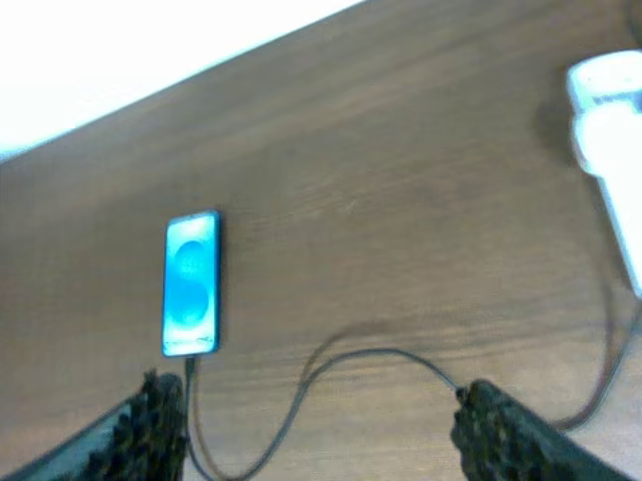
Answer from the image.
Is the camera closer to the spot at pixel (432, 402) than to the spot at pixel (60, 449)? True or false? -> False.
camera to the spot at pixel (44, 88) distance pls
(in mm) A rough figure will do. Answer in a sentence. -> The distance between the lens and the spot at pixel (44, 88) is 589mm.
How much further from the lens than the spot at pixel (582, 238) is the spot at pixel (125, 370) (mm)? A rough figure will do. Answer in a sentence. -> The front-to-back separation from the spot at pixel (582, 238) back to the spot at pixel (125, 370) is 149mm.
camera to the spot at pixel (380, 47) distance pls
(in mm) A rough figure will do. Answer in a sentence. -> The z-distance from the camera to the spot at pixel (380, 47) is 494mm.
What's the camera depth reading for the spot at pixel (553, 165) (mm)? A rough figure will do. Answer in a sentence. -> From the lens, the spot at pixel (553, 165) is about 389mm away.
